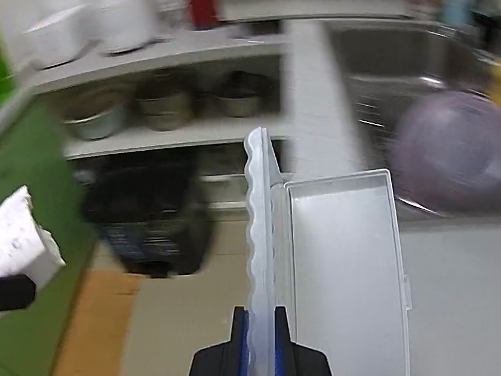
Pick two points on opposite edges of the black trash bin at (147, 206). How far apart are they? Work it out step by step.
True span ≈ 48.5 cm
Opposite edges: (141, 153), (153, 276)
Span in the image = √((153 - 141)² + (276 - 153)²) = 124 px
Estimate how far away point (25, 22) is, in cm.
105.0
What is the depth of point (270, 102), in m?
1.357
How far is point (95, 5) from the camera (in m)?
0.933
